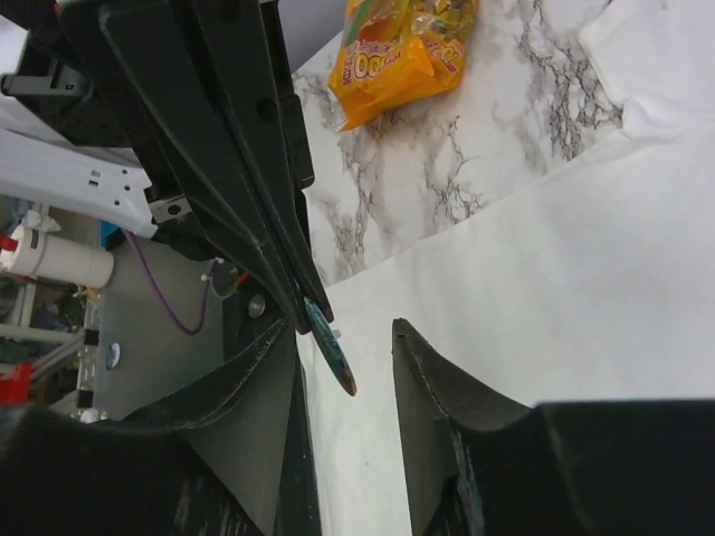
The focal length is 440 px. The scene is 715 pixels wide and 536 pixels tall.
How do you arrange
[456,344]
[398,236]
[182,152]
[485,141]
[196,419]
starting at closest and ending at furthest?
1. [196,419]
2. [182,152]
3. [456,344]
4. [485,141]
5. [398,236]

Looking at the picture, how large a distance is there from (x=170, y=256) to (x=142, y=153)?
0.590 metres

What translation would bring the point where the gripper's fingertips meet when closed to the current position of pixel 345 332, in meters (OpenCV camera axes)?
(-0.009, 0.044, 0.306)

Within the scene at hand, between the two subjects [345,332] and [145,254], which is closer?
[345,332]

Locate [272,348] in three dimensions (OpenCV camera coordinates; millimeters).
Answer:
(-23, 20, 112)

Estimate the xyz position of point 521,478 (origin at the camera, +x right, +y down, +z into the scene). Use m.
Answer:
(0.014, 0.018, 0.038)

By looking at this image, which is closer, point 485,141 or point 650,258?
point 650,258

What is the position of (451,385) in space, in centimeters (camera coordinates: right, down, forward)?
(1.8, 2.3, 8.7)

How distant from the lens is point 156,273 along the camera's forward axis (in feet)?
2.439

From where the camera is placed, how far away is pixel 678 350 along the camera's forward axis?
278mm

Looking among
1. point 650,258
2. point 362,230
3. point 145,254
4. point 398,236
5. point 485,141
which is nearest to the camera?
point 650,258

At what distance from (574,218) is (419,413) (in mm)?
314

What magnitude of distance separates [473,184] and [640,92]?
145mm

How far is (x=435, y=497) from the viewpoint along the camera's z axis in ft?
0.205

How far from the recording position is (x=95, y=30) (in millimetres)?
139

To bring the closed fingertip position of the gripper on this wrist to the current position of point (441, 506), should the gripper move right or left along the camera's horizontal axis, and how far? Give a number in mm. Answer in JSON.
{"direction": "right", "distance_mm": 18}

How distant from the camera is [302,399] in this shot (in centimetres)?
47.1

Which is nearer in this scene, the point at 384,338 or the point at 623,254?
the point at 623,254

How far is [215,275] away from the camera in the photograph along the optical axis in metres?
0.630

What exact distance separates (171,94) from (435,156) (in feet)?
1.099

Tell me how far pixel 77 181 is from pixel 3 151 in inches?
2.34

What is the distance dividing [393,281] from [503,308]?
0.376ft

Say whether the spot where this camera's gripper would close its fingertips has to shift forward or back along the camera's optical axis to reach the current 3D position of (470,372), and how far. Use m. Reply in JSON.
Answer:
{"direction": "forward", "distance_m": 0.211}

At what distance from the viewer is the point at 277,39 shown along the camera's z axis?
0.592ft

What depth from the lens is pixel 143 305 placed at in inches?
29.20

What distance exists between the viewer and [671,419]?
0.108 feet

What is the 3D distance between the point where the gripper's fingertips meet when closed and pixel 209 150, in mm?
78
